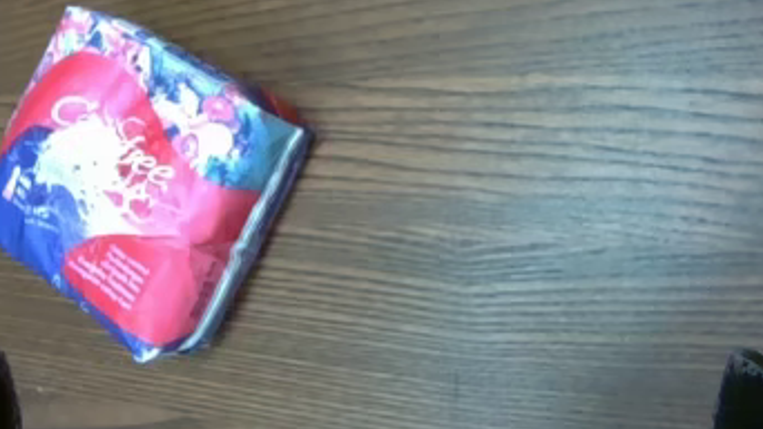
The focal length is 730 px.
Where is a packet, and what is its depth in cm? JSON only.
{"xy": [152, 150], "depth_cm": 31.2}
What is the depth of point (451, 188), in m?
0.32
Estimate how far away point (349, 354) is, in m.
0.33
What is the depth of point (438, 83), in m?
0.34
